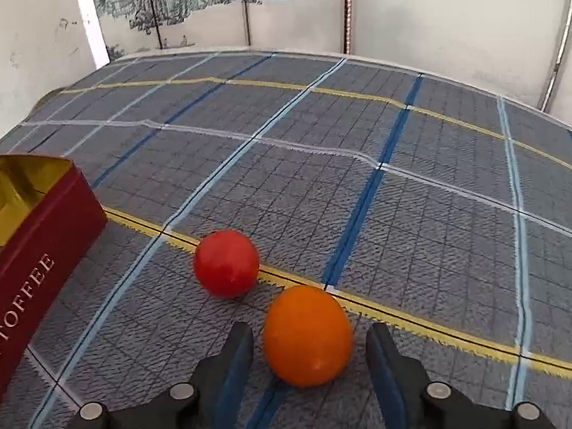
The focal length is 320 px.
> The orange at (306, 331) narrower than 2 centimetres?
No.
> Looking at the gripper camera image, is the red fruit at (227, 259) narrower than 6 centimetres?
Yes.
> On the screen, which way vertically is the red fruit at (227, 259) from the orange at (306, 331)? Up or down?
Up.
